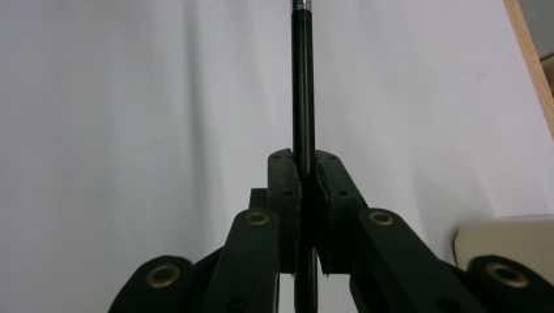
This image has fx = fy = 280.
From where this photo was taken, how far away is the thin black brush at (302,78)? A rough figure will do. approx. 9 centimeters
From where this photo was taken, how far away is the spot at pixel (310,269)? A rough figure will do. approx. 9 centimeters
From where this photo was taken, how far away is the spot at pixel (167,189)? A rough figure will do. approx. 16 centimeters
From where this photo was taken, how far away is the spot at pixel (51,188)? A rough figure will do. approx. 14 centimeters
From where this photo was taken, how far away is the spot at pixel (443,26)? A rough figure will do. approx. 30 centimeters
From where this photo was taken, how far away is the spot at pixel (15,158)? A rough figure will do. approx. 13 centimeters
